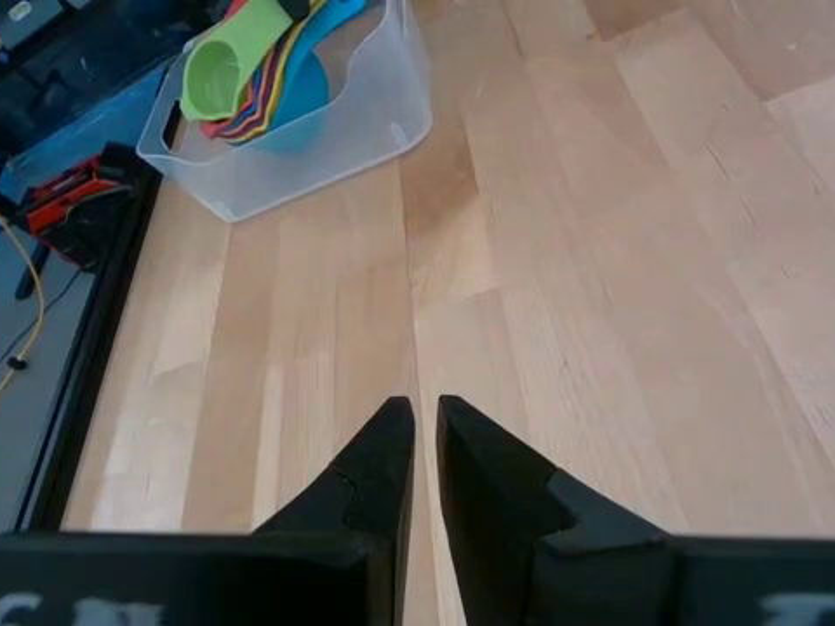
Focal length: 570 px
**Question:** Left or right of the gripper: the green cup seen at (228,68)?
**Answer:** I'd say left.

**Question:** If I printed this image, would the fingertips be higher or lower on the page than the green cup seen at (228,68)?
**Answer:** In the image, the fingertips appear lower than the green cup seen at (228,68).

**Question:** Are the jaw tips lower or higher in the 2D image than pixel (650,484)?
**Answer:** In the 2D image, the jaw tips appear higher than pixel (650,484).

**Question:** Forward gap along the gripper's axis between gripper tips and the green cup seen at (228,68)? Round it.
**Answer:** Close to 11 in.

